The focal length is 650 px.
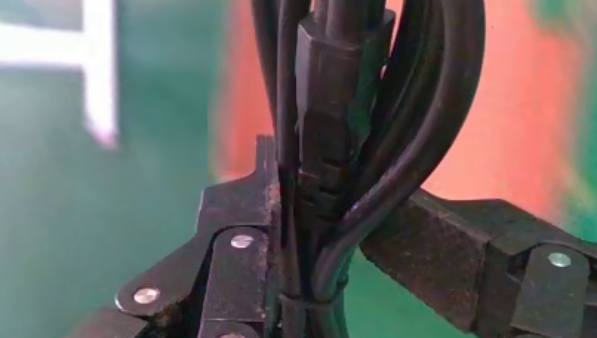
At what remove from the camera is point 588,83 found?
0.915 ft

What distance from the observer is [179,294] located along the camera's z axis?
0.357 feet

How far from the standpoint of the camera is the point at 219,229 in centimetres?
12.7

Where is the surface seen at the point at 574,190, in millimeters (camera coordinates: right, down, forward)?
(120, 9, 287)

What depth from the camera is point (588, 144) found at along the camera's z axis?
0.926 feet

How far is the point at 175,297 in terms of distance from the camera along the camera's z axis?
0.355ft

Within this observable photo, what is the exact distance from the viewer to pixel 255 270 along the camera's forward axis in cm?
11.3

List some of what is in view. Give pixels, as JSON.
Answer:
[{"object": "power cord", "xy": [366, 14]}]

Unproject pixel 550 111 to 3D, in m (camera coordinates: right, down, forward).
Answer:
(0.110, -0.025, 0.288)

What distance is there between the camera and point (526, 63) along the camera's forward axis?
11.38 inches

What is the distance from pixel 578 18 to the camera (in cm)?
27.8
